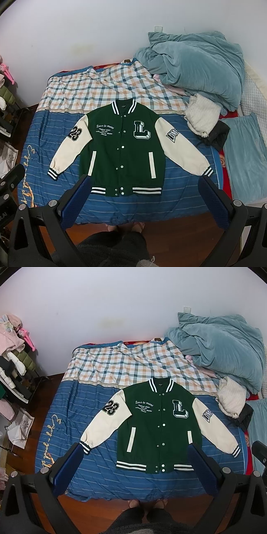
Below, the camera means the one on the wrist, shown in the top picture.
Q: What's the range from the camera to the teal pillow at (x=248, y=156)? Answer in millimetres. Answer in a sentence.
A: The distance between the lens and the teal pillow at (x=248, y=156) is 566mm.
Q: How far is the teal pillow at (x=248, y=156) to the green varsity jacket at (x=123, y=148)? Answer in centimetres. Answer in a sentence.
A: Measured point to point, the teal pillow at (x=248, y=156) and the green varsity jacket at (x=123, y=148) are 83.6cm apart.
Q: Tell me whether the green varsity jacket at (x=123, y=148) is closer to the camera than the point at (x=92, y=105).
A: yes
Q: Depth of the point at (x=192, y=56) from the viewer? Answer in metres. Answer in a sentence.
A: The camera sees the point at (x=192, y=56) at a depth of 0.662m.
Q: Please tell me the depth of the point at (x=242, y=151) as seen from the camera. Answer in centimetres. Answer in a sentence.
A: In camera coordinates, the point at (x=242, y=151) has a depth of 60.1cm.
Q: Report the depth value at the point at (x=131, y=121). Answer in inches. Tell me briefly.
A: The point at (x=131, y=121) lies at roughly 32.4in from the camera.
